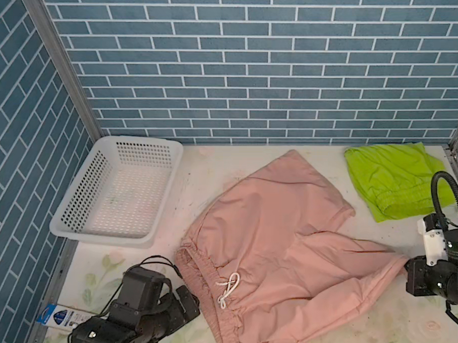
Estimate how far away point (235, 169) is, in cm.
118.0
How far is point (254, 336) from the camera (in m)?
0.820
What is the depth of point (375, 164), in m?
1.132
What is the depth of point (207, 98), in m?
1.143
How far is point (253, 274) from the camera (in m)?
0.935
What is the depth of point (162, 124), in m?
1.231
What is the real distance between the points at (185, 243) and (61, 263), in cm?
36.0
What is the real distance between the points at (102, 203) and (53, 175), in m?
0.153
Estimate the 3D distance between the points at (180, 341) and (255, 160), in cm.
58.9
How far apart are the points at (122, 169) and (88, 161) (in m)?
0.115
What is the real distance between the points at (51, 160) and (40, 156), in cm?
5.4
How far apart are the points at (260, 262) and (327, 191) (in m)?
0.303
